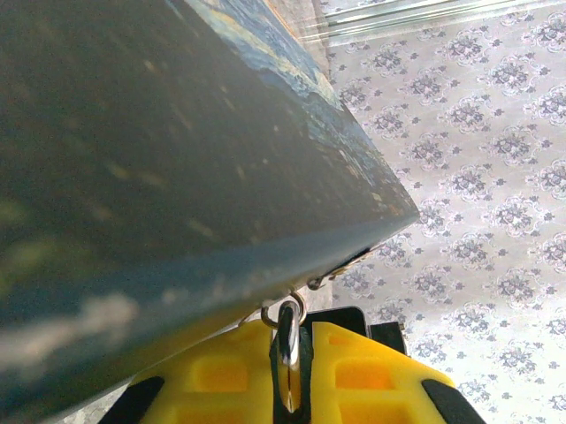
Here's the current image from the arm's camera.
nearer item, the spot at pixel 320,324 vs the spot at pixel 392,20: spot at pixel 320,324
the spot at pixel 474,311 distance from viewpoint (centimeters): 55.3
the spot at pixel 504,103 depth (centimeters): 55.2
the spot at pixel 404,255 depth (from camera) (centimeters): 59.3
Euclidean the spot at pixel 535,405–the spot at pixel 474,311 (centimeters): 15.9
